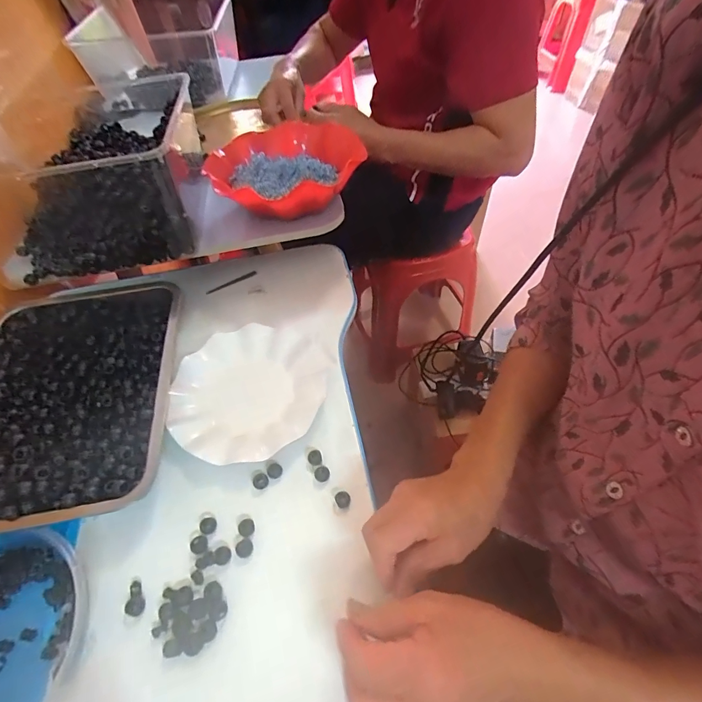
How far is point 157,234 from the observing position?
47.9 centimetres

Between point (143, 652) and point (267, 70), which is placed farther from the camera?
point (267, 70)

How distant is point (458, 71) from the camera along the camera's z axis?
24.88 inches

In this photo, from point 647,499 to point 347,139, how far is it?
59.3 cm

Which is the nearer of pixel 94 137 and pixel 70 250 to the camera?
pixel 70 250

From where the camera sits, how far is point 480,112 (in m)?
0.607

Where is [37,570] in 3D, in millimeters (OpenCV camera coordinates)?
(-292, 205, 359)

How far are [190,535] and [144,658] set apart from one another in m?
0.095

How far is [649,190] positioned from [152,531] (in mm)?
496

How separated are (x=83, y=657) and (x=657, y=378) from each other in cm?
48.3

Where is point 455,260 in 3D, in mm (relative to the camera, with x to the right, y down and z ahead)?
(256, -224, 950)

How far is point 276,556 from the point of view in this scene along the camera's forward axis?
0.362 meters

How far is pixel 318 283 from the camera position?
601 mm

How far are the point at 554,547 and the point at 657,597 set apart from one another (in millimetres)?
77

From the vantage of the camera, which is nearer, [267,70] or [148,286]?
[148,286]

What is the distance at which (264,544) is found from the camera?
368 millimetres

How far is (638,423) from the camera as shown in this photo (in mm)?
276

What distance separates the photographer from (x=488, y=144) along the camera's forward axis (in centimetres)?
60.8

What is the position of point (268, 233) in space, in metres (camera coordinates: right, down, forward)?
(-0.116, -0.166, 0.542)

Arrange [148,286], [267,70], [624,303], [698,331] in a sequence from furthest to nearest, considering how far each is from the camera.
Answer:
1. [267,70]
2. [148,286]
3. [624,303]
4. [698,331]

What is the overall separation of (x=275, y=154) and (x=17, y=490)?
1.913ft

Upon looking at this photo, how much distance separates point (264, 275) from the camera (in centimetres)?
59.8

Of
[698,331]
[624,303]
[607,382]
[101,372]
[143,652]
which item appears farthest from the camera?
[101,372]
